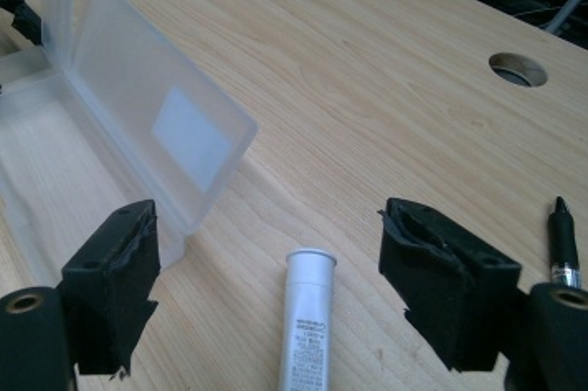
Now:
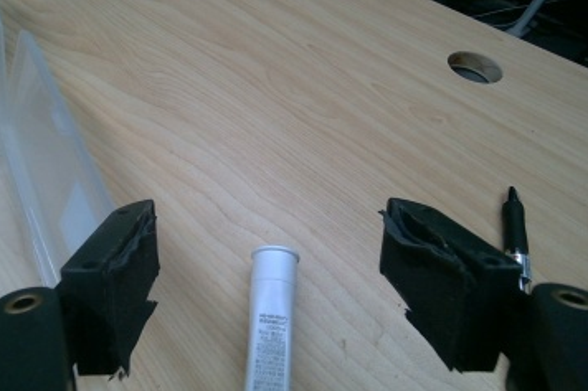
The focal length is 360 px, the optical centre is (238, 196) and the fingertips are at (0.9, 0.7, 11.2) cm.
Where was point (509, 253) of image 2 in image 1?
[556, 267]
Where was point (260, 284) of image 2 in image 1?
[296, 288]
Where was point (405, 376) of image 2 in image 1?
out of view
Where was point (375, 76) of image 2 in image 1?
[412, 76]
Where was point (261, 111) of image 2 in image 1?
[295, 108]
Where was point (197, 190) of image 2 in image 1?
[228, 187]
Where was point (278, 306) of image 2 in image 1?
[315, 311]
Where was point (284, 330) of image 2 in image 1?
[322, 337]
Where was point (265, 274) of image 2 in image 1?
[301, 278]
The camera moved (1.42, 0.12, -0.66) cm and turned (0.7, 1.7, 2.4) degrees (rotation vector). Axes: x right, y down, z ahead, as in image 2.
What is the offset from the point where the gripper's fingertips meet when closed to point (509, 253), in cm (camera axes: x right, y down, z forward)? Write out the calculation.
Same point in image 1: (556, 267)
Lens distortion: small
With the camera's turn undone = (556, 267) rotated by (-0.7, -1.7, -2.4) degrees = (541, 257)
Disparity in x = 541 - 509 = 32 px
Pixels from centre = 541 - 238 = 303 px
Depth = (focal length * move right - pixels from centre * move ahead) / disparity = (360 * 1.42 - 303 * (-0.66)) / 32 = (511.2 - (-199.98)) / 32 = 711.18 / 32 = 22.2 cm
Right of the camera ~ 16.9 cm
Down from the camera ~ 3.6 cm
From the fingertips = (right, down, depth) - fingertips = (16.9, 3.6, 22.2) - (0.9, 0.7, 11.2) = (16.0, 2.9, 11.0) cm
Is that point where the fingertips would close? no
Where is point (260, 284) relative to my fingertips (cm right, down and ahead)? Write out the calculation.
Same point in image 1: (296, 288)
Lens distortion: small
With the camera's turn undone = (296, 288) rotated by (-0.7, -1.7, -2.4) degrees = (289, 290)
Disparity in x = 289 - 260 = 29 px
Pixels from centre = 289 - 238 = 51 px
Depth = (focal length * move right - pixels from centre * move ahead) / disparity = (360 * 1.42 - 51 * (-0.66)) / 29 = (511.2 - (-33.66)) / 29 = 544.86 / 29 = 18.8 cm
Right of the camera = (x - centre x) * depth / focal length = (260 - 238) * 18.8 / 360 = 1.1 cm
Down from the camera = (y - centre y) * depth / focal length = (284 - 196) * 18.8 / 360 = 4.6 cm
From the fingertips = (right, down, depth) - fingertips = (1.1, 4.6, 18.8) - (0.9, 0.7, 11.2) = (0.2, 3.9, 7.6) cm
Is that point where the fingertips would close? no
